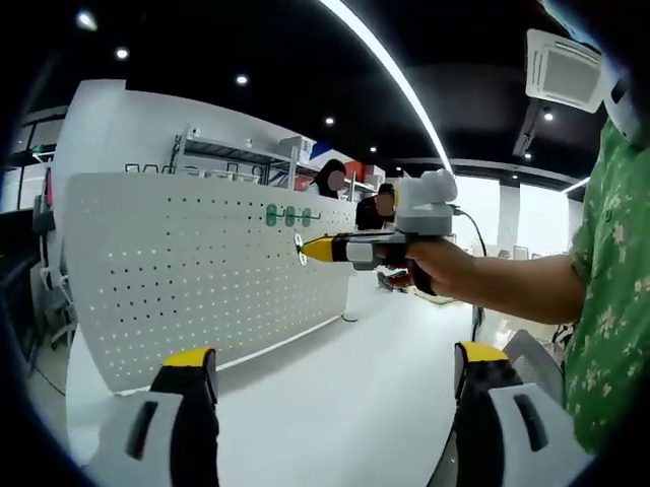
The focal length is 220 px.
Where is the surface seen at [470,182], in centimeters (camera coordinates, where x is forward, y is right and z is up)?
(470.0, 372.8, 179.5)

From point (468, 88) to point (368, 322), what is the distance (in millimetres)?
3142

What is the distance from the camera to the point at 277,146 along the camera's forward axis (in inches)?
123.77

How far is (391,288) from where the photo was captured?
103.2 centimetres

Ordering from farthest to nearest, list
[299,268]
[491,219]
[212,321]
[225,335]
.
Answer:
[491,219] > [299,268] > [225,335] > [212,321]

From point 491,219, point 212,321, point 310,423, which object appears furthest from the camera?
point 491,219

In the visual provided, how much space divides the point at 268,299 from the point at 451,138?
4.656 metres

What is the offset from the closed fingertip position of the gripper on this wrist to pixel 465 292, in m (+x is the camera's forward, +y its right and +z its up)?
(0.085, 0.157, 0.000)

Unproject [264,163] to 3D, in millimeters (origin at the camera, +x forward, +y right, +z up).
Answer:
(2882, -997, 1254)

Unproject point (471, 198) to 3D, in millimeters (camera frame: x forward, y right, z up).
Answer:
(4697, 3692, 1335)

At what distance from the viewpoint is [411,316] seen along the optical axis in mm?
717

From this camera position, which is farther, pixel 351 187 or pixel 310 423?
pixel 351 187

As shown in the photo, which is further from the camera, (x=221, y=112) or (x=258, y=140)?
(x=258, y=140)

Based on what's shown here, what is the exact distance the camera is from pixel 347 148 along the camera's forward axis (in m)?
4.543

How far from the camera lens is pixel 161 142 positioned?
1682mm

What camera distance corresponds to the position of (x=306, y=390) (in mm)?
343

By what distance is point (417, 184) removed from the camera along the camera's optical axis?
20.8cm

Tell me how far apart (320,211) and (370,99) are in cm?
315.6

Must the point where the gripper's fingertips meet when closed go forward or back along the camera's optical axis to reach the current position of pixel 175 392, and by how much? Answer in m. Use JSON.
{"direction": "back", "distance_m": 0.075}

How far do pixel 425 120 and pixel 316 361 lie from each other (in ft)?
10.140

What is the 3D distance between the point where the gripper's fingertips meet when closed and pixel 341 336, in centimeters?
48.3

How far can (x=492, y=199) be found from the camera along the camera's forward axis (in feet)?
14.375

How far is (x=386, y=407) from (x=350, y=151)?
5.059 metres

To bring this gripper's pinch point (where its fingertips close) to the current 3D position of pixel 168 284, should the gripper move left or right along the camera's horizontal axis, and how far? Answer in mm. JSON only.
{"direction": "left", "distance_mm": 258}

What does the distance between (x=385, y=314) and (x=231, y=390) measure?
1.884 feet

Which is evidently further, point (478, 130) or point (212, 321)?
point (478, 130)

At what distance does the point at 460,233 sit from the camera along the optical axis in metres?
4.762
